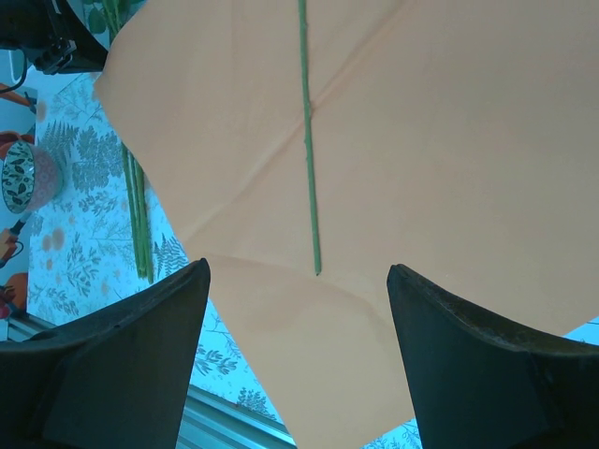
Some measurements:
Relative to the paper at (456, 119), is the gripper on the right or the left in this photo?
[a] right
[b] left
[b]
Compared to the paper at (456, 119), does the green stem at (309, 111) lie to the left or the right in this wrist-camera image?
[a] left
[b] right
[a]
